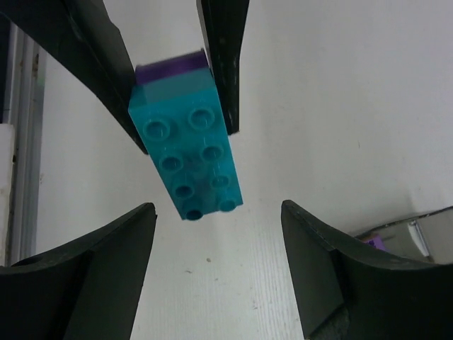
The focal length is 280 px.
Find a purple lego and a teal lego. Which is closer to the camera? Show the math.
Purple lego: at (178, 65), depth ≈ 12.1 cm
Teal lego: at (175, 110), depth ≈ 10.1 cm
Comparison: 10.1 < 12.1
Closer: teal lego
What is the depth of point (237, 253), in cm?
34.5
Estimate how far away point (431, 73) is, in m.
0.411
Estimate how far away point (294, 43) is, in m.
0.411
